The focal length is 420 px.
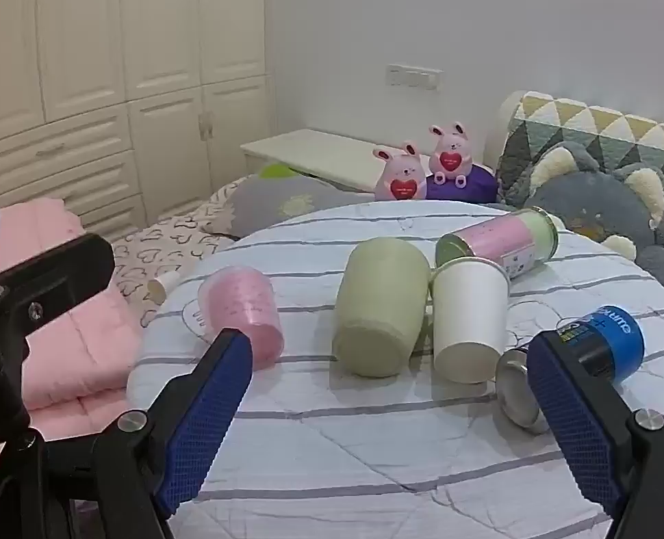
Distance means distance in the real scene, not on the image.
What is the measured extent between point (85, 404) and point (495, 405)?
0.66 meters

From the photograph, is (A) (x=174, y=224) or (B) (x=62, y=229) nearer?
(B) (x=62, y=229)

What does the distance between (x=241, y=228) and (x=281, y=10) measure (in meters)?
1.15

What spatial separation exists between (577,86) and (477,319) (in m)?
1.08

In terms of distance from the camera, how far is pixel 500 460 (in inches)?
9.55

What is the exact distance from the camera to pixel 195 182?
6.533ft

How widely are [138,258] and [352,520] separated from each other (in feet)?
4.21

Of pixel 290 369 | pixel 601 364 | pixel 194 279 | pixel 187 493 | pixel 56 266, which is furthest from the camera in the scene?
pixel 194 279

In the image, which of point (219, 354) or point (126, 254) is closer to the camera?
point (219, 354)

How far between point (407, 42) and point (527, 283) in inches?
49.44

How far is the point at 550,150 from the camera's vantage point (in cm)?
93.9

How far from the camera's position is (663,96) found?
0.81m

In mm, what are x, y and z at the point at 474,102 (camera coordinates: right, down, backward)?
(468, -552, -1269)

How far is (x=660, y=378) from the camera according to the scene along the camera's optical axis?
0.27m

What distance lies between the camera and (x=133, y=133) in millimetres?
1672

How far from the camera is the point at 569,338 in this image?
0.25 meters

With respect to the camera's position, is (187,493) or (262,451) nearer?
(187,493)

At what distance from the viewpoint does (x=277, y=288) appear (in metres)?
0.43

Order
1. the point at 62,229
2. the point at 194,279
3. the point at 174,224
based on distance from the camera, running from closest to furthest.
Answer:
the point at 194,279 → the point at 62,229 → the point at 174,224

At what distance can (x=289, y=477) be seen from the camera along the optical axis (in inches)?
9.73

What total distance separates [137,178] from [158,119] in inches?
11.14

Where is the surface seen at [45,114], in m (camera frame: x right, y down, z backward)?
(-1.201, -0.580, -1.354)

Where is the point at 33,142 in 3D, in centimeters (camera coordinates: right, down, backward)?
(-124.9, -46.8, -136.2)
